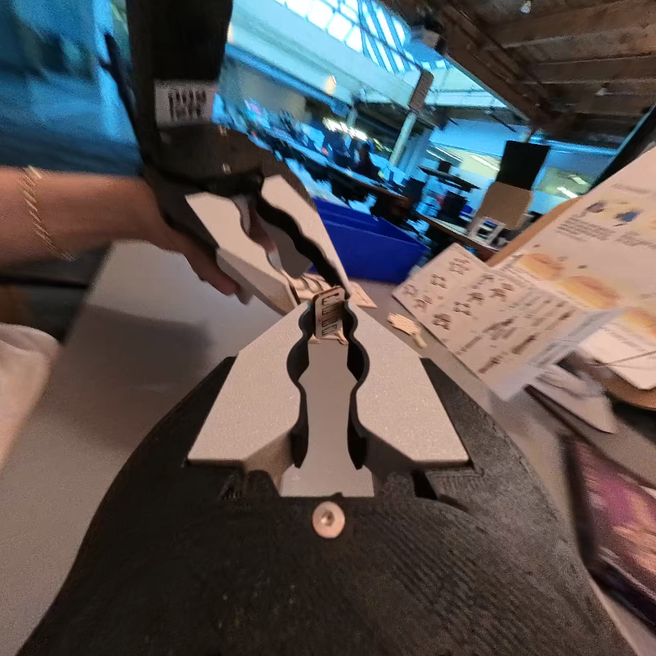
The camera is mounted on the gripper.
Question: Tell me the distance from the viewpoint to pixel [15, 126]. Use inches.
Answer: ~117.0 in.

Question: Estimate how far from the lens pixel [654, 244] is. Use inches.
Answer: ~14.8 in.

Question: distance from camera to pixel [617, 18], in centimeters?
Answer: ~331.8 cm.

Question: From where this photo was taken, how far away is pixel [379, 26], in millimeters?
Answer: ~4985 mm.

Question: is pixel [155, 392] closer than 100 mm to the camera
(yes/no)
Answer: No.

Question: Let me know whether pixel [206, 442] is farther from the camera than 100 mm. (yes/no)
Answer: No.

